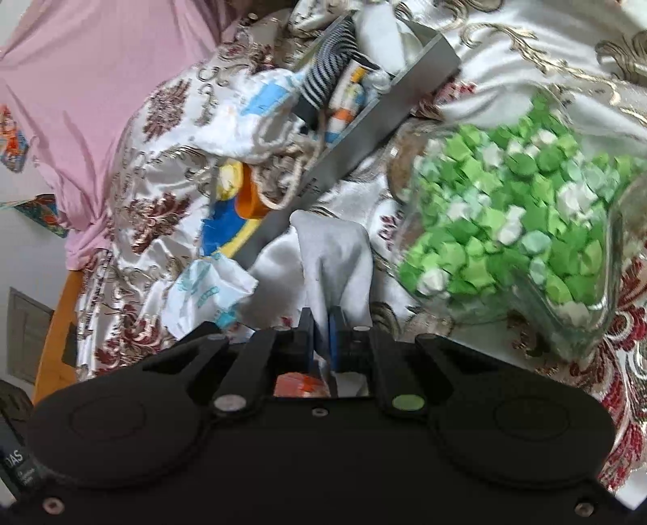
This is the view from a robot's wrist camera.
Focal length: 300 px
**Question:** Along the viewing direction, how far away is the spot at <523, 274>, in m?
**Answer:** 0.113 metres

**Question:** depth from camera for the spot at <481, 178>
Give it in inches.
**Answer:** 5.5 inches

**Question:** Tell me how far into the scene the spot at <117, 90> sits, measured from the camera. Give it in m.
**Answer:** 0.742 metres

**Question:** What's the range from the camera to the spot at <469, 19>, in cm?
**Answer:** 21.1 centimetres

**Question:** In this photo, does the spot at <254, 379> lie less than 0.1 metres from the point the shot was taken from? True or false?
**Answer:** True

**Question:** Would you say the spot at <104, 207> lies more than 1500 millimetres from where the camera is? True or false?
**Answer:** False

